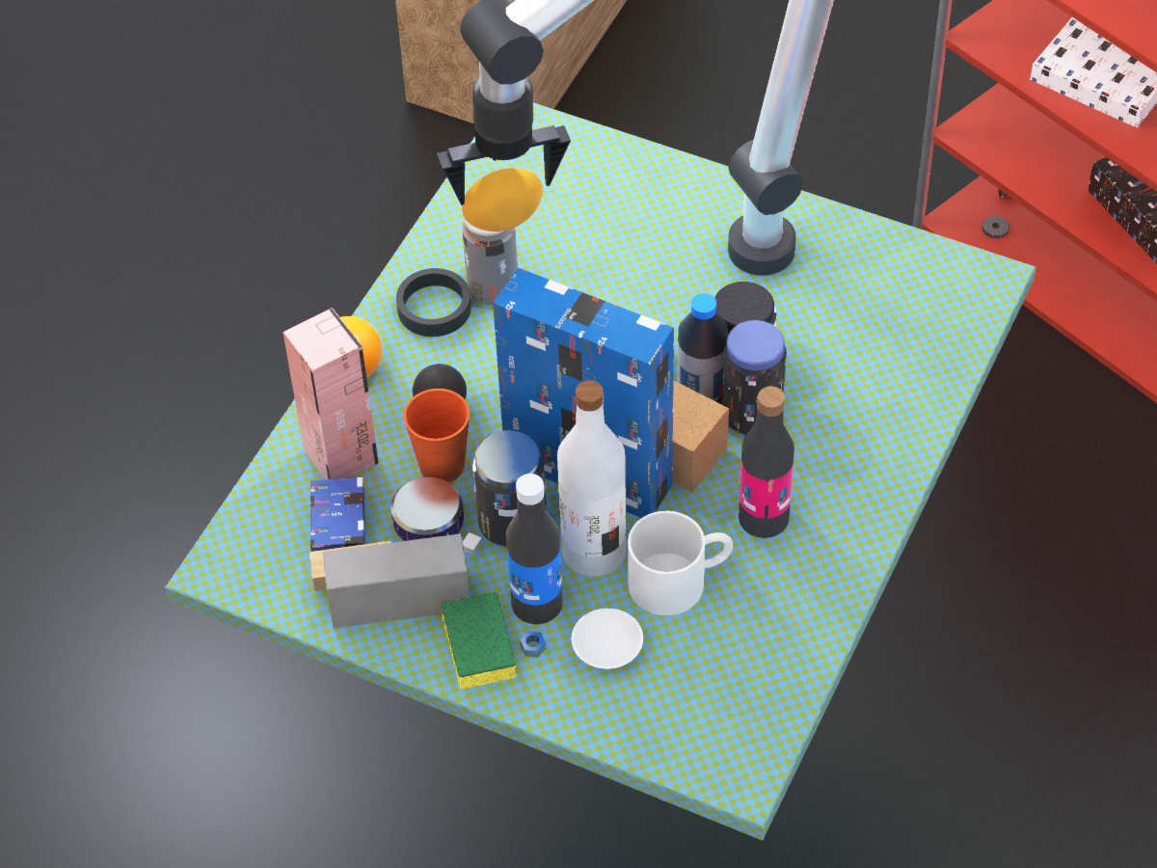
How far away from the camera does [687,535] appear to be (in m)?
2.960

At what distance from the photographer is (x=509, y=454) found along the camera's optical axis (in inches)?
115.71

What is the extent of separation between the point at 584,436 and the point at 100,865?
4.233 feet

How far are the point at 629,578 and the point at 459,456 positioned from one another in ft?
0.852

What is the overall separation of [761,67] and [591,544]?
1.932 metres

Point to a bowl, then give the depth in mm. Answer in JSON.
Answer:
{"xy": [606, 638], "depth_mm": 2933}

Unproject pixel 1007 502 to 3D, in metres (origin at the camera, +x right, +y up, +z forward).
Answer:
(0.682, -0.110, 4.063)

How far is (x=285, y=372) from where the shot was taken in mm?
4257

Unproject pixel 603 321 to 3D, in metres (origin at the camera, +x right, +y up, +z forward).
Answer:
(0.027, 0.125, 2.841)

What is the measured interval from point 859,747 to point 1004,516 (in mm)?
492

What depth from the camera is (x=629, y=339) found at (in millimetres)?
2825

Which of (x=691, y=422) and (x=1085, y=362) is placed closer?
(x=691, y=422)

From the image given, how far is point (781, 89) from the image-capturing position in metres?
3.051

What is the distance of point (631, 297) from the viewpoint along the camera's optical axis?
3252mm

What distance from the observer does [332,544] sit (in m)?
2.994

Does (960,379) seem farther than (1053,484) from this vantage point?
No

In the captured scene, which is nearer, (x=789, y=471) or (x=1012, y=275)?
(x=789, y=471)

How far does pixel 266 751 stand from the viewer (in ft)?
12.512
